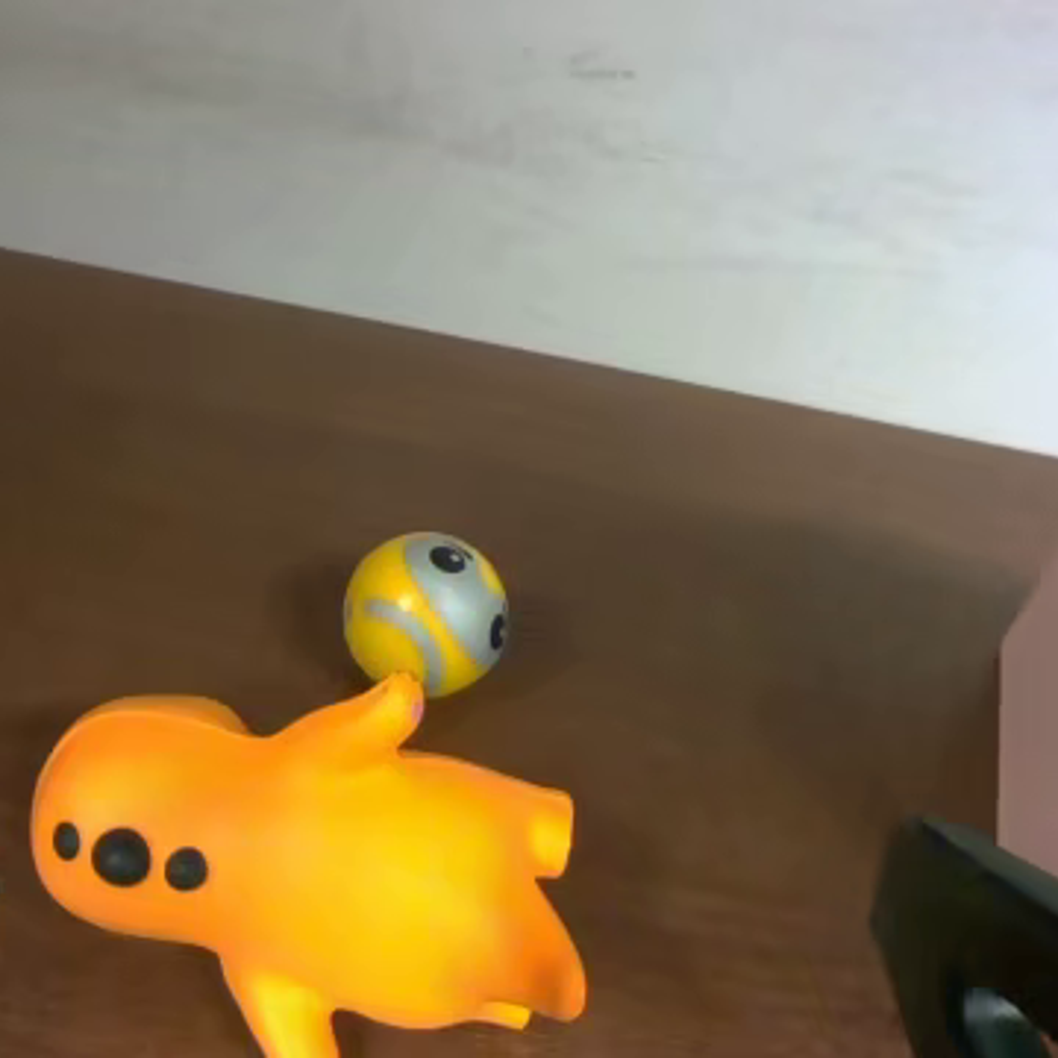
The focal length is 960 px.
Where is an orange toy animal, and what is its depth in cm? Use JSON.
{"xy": [321, 853], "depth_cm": 21.4}
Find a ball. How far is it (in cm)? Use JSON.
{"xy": [424, 598], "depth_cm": 30.7}
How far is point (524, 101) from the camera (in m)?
0.538
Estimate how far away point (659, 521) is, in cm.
46.0
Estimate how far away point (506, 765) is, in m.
0.321
